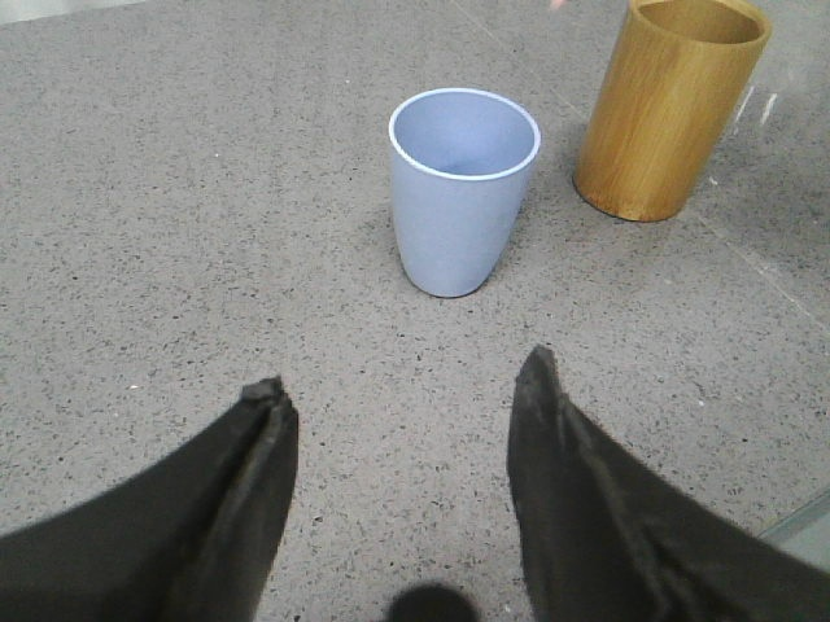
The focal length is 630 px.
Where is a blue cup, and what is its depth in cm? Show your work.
Location: (464, 143)
Edges: (464, 88), (464, 294)
Span in the image = 294 - 88 = 206 px
Physical span ≈ 11.9 cm
Distance = focal length × physical span / span in the image = 630 × 11.9 / 206 = 36.4 cm
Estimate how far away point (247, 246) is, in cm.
41.3
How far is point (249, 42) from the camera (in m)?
0.583
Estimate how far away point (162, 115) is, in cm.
50.1
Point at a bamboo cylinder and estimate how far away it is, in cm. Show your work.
Location: (684, 57)
Edges: (604, 83), (726, 122)
Span in the image = √((726 - 604)² + (122 - 83)²) = 128 px
Physical span ≈ 7.7 cm
Distance = focal length × physical span / span in the image = 630 × 7.7 / 128 = 37.9 cm
